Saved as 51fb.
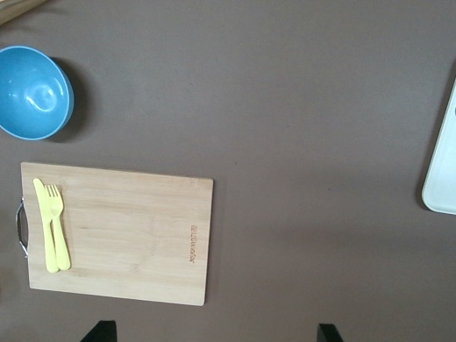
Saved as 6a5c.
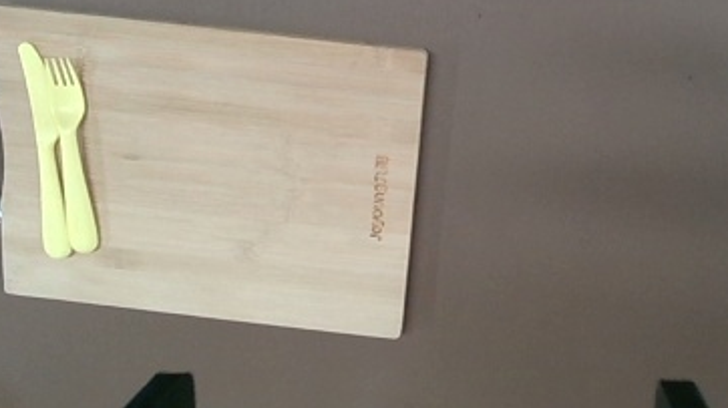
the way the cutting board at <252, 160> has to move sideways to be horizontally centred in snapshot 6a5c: right.
